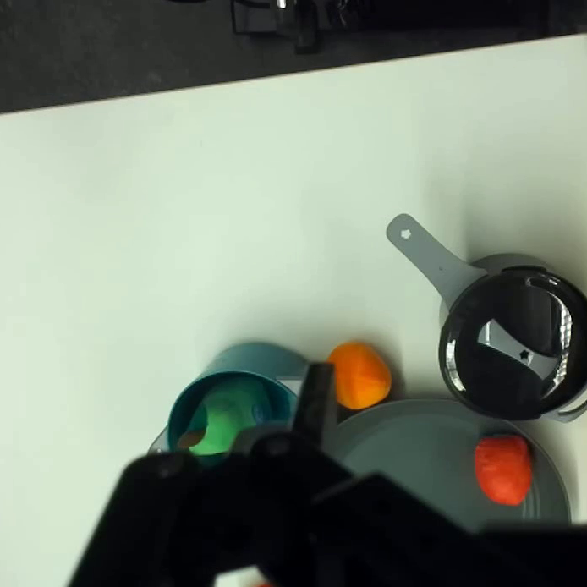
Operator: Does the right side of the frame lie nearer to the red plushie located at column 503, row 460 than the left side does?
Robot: Yes.
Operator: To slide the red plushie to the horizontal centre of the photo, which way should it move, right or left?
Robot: Left.
